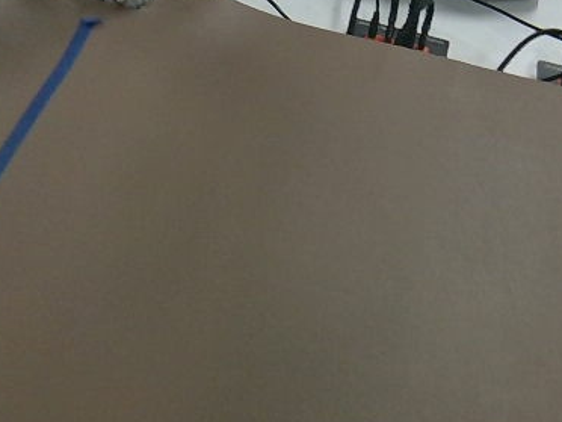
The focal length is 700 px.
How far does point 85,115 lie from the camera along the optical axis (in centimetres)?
46.6

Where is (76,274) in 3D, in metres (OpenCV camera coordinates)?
(-0.115, 0.036, 0.408)

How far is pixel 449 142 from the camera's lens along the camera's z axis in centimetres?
45.7

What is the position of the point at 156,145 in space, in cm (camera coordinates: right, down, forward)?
(-7.9, -4.2, 45.4)

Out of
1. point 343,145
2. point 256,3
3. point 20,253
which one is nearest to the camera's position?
point 20,253

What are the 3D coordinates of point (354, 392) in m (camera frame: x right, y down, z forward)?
(0.039, 0.097, 0.373)

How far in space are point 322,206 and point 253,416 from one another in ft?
0.44

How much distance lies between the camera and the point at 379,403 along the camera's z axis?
1.214 feet

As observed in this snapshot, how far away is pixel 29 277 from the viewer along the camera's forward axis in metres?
0.41

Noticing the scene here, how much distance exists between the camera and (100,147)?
45.4 cm

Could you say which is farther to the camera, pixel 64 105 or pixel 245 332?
pixel 64 105

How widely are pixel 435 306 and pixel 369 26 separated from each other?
1.039 feet

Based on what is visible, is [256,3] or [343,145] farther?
[256,3]

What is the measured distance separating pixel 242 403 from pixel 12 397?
0.12 m

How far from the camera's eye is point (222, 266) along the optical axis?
1.348ft

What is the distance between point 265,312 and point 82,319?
3.91 inches

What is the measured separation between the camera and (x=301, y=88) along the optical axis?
48.0 cm

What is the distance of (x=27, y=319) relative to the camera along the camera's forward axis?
395 mm

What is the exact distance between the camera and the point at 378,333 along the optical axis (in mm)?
390

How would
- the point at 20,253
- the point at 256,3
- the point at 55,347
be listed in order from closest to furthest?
the point at 55,347 → the point at 20,253 → the point at 256,3

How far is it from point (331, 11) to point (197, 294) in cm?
36.7

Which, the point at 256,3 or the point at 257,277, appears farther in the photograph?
the point at 256,3

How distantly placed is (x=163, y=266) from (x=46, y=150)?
0.11 m
